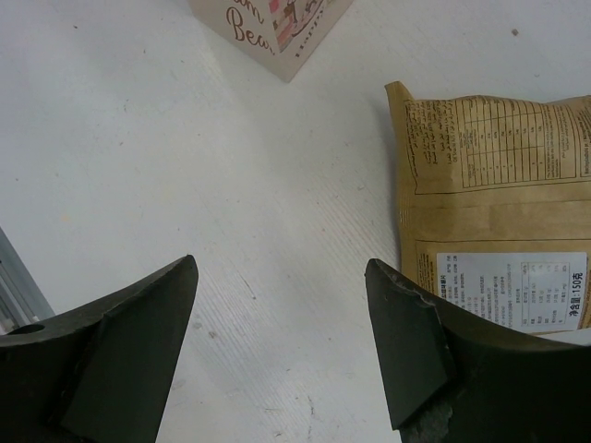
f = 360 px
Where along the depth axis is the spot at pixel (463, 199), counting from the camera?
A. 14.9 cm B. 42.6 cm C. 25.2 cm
C. 25.2 cm
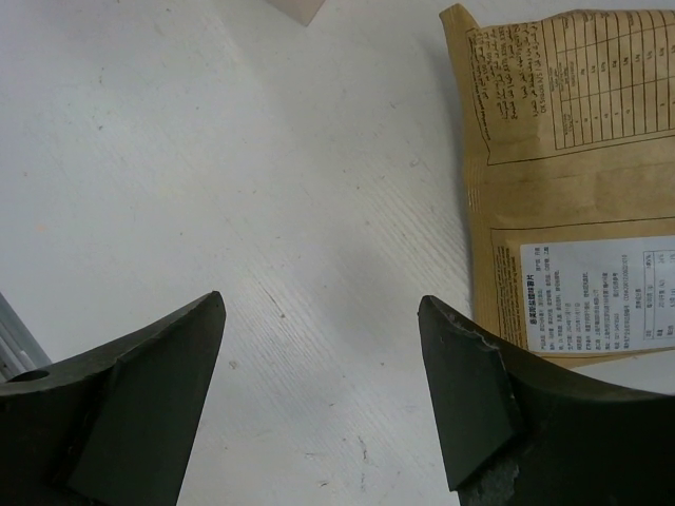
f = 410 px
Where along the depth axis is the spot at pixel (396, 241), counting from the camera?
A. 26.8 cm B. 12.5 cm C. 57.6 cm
A. 26.8 cm
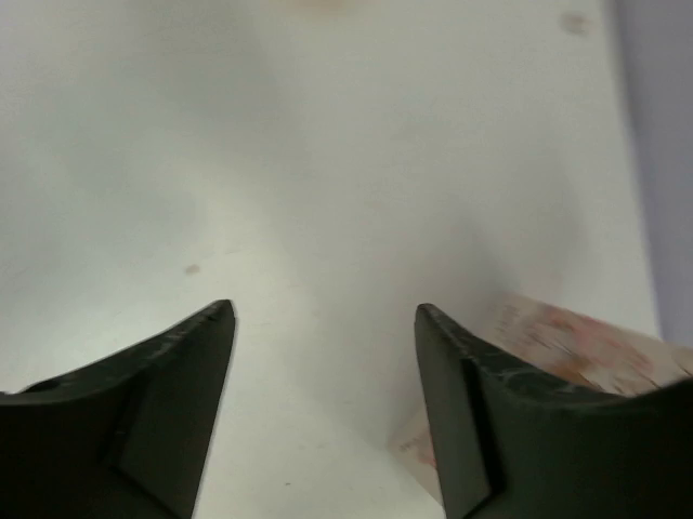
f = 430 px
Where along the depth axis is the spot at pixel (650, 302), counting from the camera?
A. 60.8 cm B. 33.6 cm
A. 60.8 cm
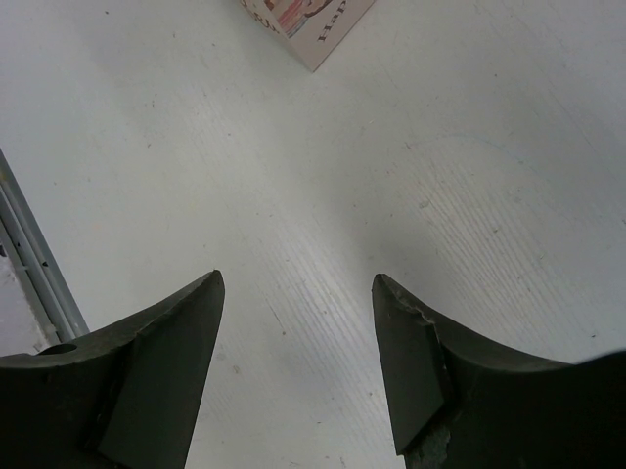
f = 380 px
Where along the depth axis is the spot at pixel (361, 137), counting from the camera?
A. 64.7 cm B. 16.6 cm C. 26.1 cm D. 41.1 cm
C. 26.1 cm
